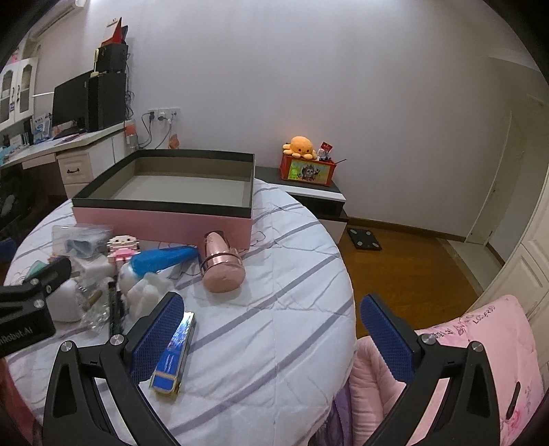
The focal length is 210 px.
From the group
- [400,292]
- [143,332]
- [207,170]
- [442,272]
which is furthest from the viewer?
[442,272]

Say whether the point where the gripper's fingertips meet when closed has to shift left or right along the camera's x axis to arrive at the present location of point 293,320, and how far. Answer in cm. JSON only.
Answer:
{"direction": "right", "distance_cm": 2.2}

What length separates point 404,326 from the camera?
71mm

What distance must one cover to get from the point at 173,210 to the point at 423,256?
2.06 m

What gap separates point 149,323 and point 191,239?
0.19 m

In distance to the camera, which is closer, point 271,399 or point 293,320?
point 271,399

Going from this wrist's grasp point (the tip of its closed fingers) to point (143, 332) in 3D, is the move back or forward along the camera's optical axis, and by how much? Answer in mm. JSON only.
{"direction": "back", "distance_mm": 62}

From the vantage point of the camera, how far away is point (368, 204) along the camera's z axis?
1680 millimetres

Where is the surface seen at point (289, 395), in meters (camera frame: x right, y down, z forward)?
(0.015, 0.128, 0.134)

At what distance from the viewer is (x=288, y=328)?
18.6cm

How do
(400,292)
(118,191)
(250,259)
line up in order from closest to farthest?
(250,259) → (118,191) → (400,292)

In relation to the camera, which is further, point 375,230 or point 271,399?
point 375,230

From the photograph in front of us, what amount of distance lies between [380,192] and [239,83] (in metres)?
1.39

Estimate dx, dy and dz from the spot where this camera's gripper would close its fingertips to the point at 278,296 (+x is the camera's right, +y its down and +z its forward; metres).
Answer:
(0.008, 0.028, 0.087)

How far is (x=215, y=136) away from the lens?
127.9cm

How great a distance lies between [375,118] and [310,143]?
601 mm

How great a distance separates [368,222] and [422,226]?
2.508 ft

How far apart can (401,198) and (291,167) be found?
1145 millimetres

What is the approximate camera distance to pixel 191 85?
3.427ft

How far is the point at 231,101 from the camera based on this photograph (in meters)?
1.14

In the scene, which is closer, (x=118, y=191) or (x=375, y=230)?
(x=118, y=191)

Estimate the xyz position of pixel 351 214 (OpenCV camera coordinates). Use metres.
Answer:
(0.702, -0.177, 1.728)

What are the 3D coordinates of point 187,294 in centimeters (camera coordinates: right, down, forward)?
(-8.5, 6.1, 20.0)

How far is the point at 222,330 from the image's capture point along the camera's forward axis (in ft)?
0.57

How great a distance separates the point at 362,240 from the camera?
62.28 inches

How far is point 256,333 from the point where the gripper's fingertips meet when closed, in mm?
74

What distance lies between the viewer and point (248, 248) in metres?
0.27
